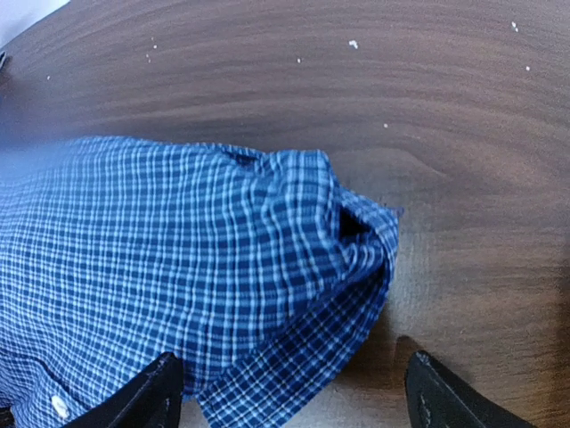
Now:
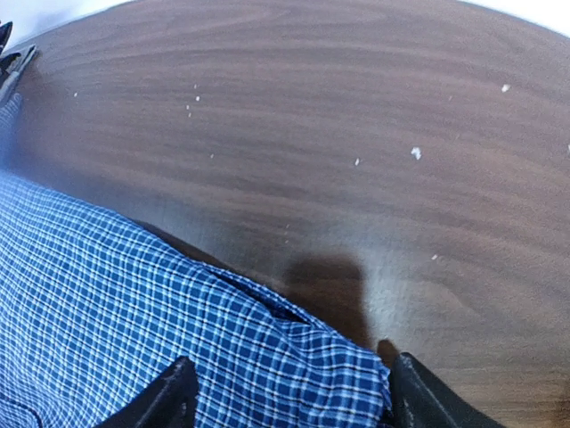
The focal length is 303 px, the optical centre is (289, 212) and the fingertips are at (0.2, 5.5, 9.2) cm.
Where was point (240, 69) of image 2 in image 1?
[189, 16]
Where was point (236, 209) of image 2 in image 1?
[196, 122]
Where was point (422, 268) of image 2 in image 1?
[376, 137]
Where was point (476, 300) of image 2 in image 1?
[439, 161]
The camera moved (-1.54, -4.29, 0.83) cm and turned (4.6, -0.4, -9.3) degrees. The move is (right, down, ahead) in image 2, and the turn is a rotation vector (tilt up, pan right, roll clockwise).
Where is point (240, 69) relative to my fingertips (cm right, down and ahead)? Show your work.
In image 1: (189, 16)
Lens distortion: too large to triangulate
Estimated depth: about 18.1 cm
Right of the camera: about -3.2 cm
Down from the camera: about -9.3 cm
Offset = (right, down, depth) - fingertips = (-3.2, -9.3, 18.1) - (0.2, 5.5, 9.2) = (-3.4, -14.8, 8.9) cm
Is that point where the fingertips would close? no
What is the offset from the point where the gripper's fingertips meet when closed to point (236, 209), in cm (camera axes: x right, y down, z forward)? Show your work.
In image 1: (196, 122)
Lens distortion: too large to triangulate
Estimated depth: about 15.1 cm
Right of the camera = (x - centre x) * depth / focal length = (236 - 289) * 15.1 / 303 = -2.6 cm
Down from the camera = (y - centre y) * depth / focal length = (209 - 212) * 15.1 / 303 = -0.1 cm
Offset = (right, down, depth) - fingertips = (-2.6, -0.1, 15.1) - (0.2, 5.5, 9.2) = (-2.8, -5.6, 5.9) cm
Is that point where the fingertips would close? no
